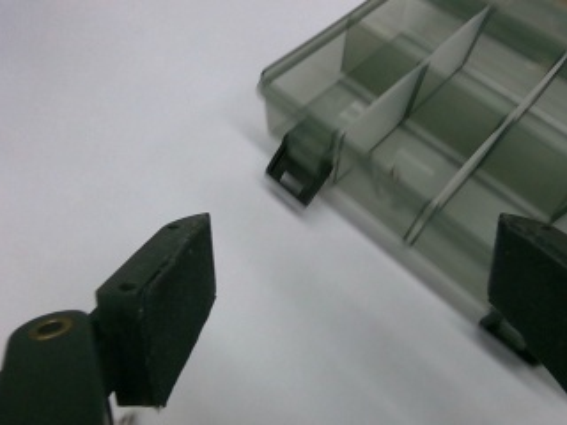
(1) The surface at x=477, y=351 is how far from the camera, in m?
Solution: 0.157 m
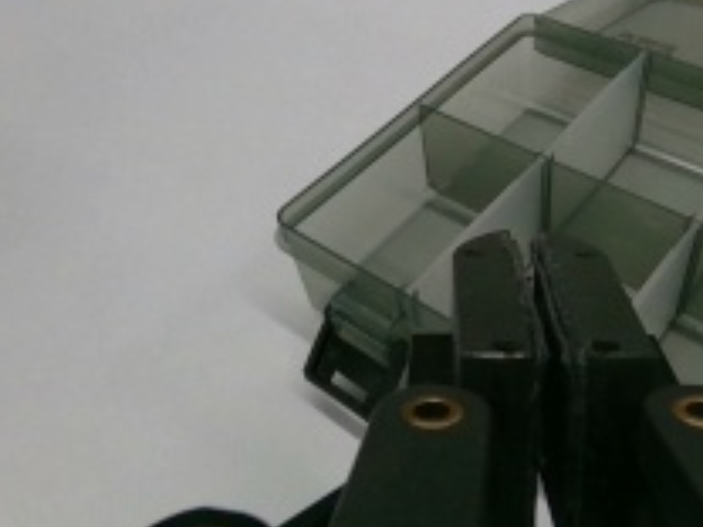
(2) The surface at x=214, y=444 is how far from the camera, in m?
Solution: 0.213 m
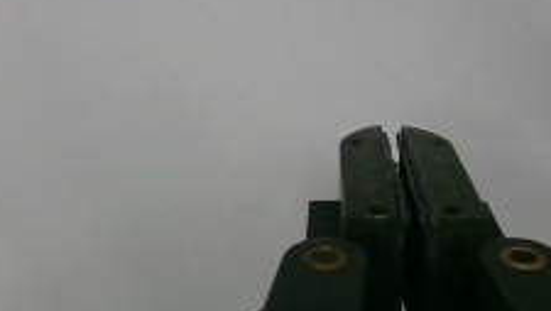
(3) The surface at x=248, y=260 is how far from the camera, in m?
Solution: 0.132 m
